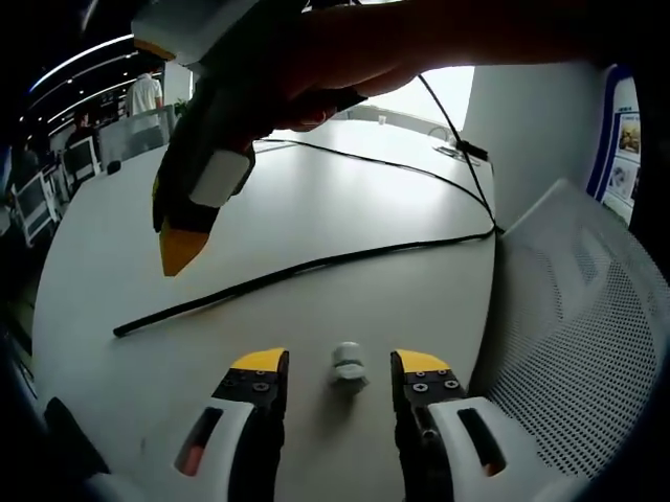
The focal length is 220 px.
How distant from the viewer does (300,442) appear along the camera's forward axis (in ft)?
0.29

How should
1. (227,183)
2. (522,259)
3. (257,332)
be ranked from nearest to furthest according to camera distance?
(227,183)
(257,332)
(522,259)

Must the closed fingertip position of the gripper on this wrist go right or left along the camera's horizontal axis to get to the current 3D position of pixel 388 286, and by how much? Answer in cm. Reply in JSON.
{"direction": "right", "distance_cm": 4.2}

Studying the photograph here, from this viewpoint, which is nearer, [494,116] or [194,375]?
[194,375]

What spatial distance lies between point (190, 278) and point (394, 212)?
0.27 m

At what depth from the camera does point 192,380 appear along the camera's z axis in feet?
0.34

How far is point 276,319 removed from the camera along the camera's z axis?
0.16 m

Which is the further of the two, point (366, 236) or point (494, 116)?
point (494, 116)

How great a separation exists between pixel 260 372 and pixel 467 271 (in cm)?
23.9

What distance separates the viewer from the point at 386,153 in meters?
0.65

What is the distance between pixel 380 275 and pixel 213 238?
0.603ft

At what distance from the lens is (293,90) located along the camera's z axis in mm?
76

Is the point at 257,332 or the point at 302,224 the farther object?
the point at 302,224

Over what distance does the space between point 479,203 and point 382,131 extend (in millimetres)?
1018

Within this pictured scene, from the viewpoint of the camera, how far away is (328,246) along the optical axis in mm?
233

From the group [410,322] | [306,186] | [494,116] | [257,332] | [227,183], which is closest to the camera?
[227,183]

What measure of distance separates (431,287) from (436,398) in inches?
6.00

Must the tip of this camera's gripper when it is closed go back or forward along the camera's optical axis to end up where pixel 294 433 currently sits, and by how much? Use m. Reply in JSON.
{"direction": "back", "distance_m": 0.021}

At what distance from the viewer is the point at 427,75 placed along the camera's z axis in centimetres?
181.5

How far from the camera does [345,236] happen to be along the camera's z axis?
250 millimetres

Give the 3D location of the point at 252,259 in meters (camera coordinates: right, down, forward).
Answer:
(-0.083, 0.006, 0.203)

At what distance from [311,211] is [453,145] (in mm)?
1622

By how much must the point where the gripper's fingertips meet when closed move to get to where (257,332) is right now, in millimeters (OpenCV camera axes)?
(-62, -2, 29)

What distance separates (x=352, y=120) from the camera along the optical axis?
5.182 ft

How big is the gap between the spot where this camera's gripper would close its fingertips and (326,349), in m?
0.03

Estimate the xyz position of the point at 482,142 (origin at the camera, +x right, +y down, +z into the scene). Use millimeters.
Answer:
(1522, -1179, 1775)

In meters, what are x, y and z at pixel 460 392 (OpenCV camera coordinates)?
(0.047, 0.053, 0.063)
